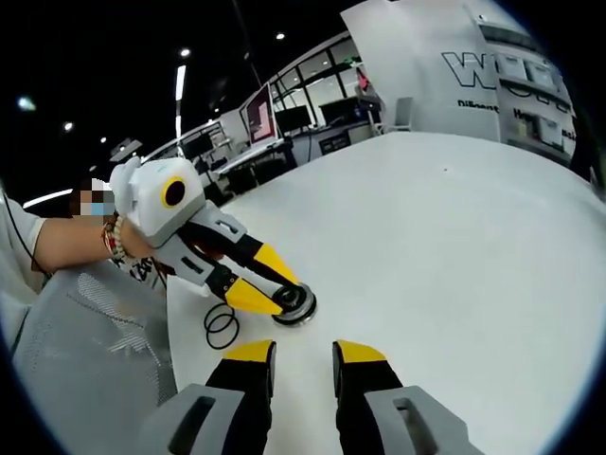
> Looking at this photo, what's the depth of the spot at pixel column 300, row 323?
About 0.170 meters from the camera.
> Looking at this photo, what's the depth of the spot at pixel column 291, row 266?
About 0.246 meters from the camera.
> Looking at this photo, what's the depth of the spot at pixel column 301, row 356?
About 0.145 meters from the camera.
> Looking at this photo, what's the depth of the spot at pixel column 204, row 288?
About 0.153 meters from the camera.
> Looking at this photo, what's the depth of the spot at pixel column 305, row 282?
About 0.216 meters from the camera.
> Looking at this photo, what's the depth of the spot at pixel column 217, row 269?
About 0.161 meters from the camera.
